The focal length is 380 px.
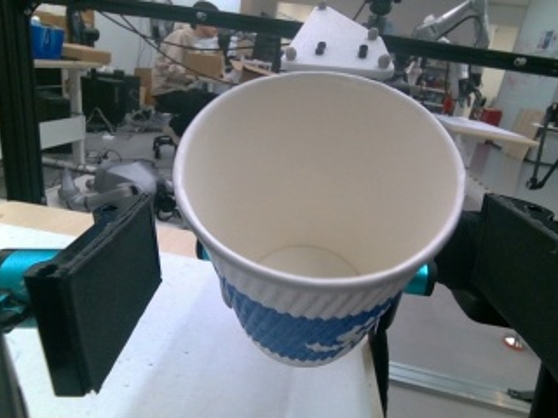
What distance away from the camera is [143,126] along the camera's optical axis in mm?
3685

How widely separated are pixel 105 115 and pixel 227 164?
3.87m

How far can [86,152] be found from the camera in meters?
2.94

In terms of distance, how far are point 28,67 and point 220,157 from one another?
4.384 ft

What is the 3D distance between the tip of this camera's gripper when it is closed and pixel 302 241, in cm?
2.6

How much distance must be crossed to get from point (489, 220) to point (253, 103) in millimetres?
66

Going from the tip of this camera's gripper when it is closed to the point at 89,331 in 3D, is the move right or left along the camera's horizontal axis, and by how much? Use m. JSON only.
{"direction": "left", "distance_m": 0.045}

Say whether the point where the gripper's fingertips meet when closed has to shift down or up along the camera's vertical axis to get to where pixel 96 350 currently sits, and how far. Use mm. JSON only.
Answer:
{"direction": "down", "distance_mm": 20}

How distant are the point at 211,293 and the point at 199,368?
118 mm

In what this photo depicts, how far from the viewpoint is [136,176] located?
6.578ft

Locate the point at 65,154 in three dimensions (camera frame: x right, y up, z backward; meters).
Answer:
(-1.565, 0.403, -2.766)

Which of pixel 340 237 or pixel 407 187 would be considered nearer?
pixel 407 187

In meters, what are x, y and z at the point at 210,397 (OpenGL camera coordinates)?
(-0.057, -0.156, -0.310)

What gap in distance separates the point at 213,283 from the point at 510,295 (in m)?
0.41

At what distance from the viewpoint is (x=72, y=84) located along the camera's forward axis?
8.882 feet

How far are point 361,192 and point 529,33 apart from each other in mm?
5023

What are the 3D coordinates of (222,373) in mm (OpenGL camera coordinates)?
(-50, -147, -336)

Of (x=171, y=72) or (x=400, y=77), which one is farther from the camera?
(x=171, y=72)

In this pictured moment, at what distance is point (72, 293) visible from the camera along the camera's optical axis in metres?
0.06

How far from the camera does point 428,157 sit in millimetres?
92

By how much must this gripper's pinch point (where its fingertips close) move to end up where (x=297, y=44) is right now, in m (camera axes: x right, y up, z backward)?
(-0.001, 0.087, -0.070)

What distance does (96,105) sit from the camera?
137.25 inches

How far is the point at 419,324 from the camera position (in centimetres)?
161.4

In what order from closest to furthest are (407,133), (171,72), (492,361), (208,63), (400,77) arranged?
1. (407,133)
2. (400,77)
3. (492,361)
4. (208,63)
5. (171,72)

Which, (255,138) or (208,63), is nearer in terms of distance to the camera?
(255,138)

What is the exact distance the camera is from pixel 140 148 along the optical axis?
3.26m

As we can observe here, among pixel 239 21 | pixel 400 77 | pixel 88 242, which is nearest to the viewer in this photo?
pixel 88 242
